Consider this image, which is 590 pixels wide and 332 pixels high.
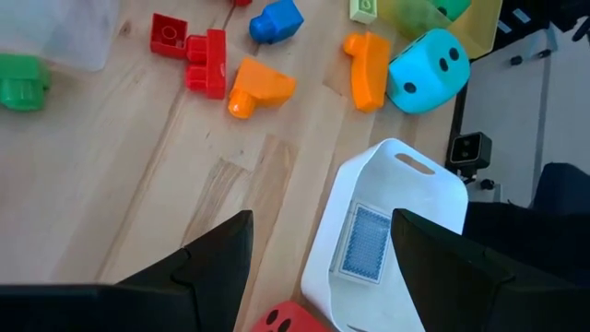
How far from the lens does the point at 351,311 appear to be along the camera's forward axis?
1.125 ft

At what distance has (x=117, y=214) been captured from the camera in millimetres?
271

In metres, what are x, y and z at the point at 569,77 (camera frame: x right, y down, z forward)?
(2.072, -0.700, 2.253)

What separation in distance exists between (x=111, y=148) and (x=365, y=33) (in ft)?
1.074

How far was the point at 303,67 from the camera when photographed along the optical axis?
1.227 feet

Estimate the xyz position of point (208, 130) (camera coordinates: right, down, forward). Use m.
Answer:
(-0.094, -0.041, 0.315)

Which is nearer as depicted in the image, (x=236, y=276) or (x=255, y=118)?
(x=236, y=276)

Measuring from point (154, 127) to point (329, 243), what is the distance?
0.693ft

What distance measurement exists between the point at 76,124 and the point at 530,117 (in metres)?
2.710

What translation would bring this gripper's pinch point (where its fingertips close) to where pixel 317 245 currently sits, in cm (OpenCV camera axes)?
(1.2, 6.6, 22.3)

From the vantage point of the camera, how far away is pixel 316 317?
336 mm

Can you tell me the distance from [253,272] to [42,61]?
278 millimetres

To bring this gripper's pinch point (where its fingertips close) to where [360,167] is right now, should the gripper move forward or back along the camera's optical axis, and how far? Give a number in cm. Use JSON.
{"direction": "forward", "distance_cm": 20.8}

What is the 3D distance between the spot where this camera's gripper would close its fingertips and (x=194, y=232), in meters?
0.222

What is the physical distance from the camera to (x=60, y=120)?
0.263 m

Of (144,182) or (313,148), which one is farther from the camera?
(313,148)

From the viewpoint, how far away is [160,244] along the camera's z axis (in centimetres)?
28.2

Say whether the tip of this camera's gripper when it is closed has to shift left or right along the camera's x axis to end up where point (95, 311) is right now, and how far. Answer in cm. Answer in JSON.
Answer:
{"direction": "left", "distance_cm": 3.5}

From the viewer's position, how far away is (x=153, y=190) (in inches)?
11.26

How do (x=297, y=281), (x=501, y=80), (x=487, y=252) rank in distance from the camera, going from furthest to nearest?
(x=501, y=80), (x=297, y=281), (x=487, y=252)

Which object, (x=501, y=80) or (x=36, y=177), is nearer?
(x=36, y=177)

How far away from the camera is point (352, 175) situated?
0.329 m

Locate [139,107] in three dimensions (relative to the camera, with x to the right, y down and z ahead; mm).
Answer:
(-155, -60, 291)

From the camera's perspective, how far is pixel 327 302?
0.879 feet

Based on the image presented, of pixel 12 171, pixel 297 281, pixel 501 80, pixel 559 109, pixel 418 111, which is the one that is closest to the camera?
pixel 12 171

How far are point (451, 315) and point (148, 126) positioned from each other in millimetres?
296

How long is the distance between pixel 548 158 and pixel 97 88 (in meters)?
2.750
